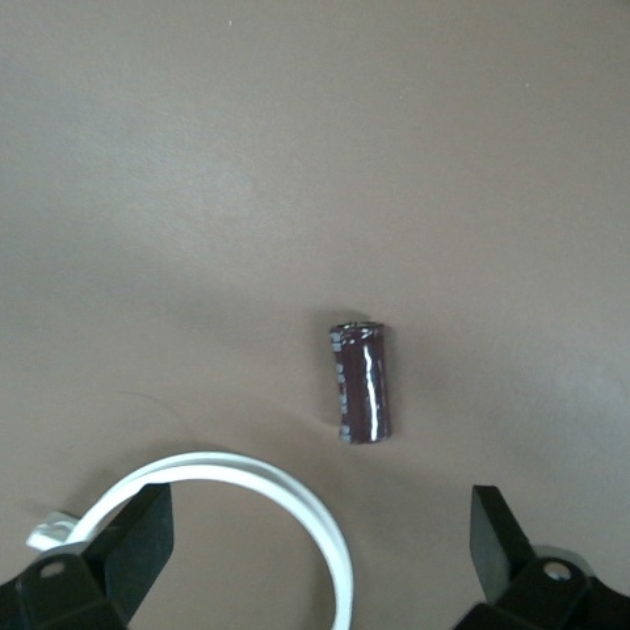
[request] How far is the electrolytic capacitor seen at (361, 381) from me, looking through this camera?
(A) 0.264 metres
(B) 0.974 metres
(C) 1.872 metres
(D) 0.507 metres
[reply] (A) 0.264 metres
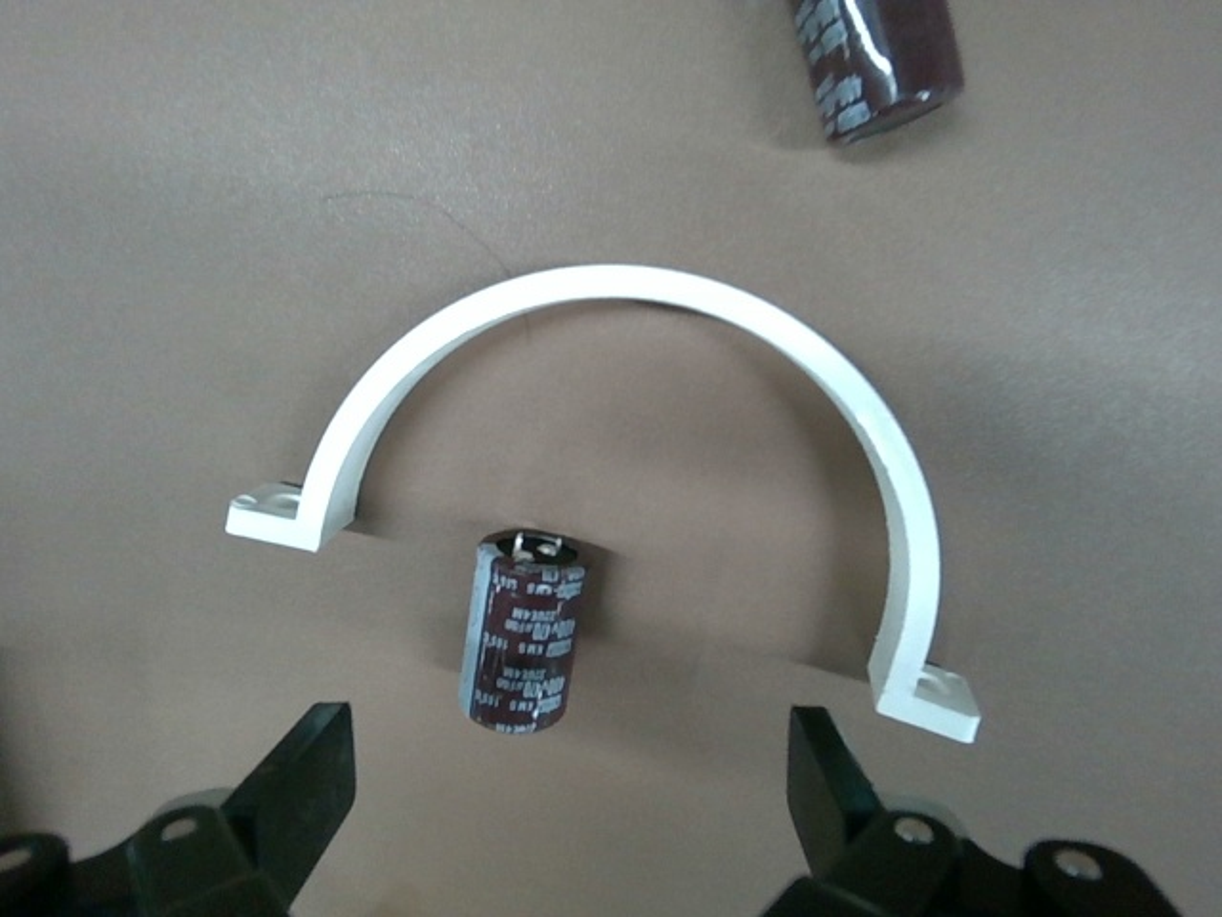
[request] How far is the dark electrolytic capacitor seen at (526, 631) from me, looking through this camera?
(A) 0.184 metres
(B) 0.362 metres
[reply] (A) 0.184 metres
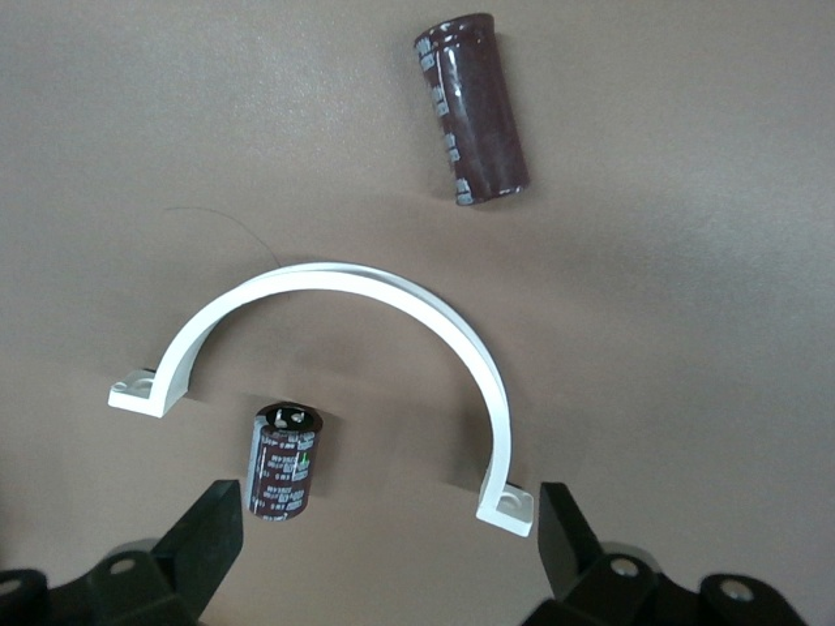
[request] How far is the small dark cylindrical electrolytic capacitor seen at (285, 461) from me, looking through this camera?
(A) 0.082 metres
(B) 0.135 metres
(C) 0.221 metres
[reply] (C) 0.221 metres
